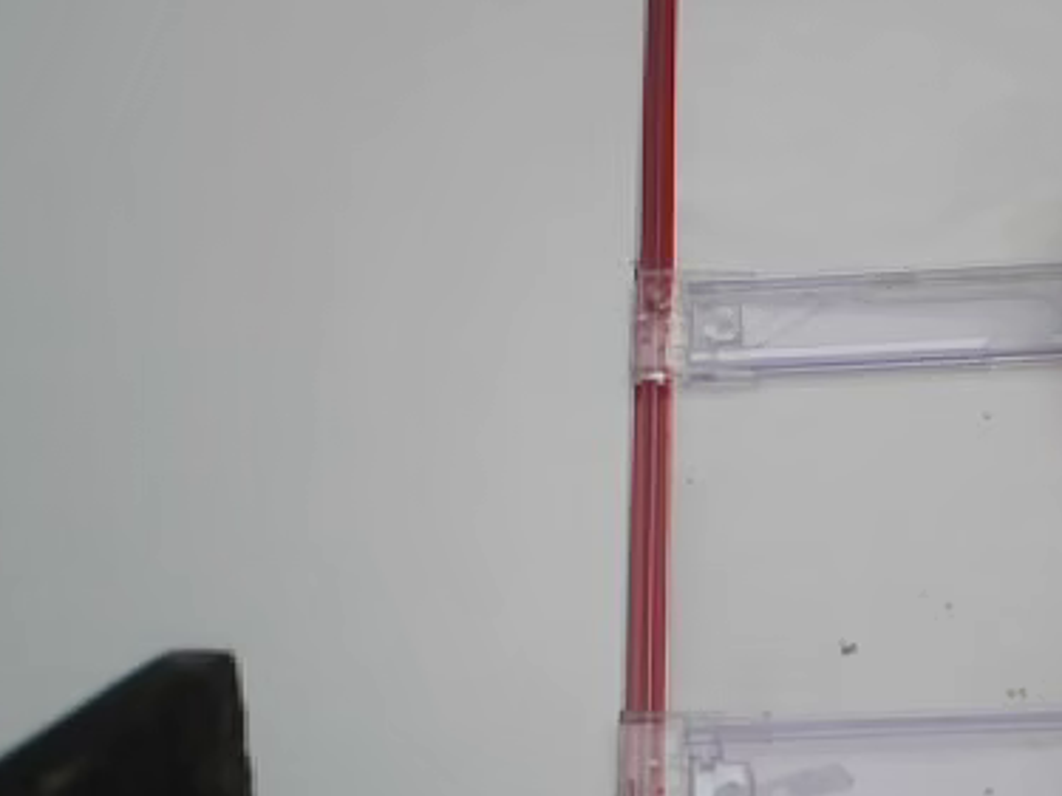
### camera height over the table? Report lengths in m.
~0.326 m

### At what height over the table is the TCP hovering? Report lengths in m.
~0.210 m

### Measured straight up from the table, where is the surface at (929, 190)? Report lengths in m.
~0.000 m

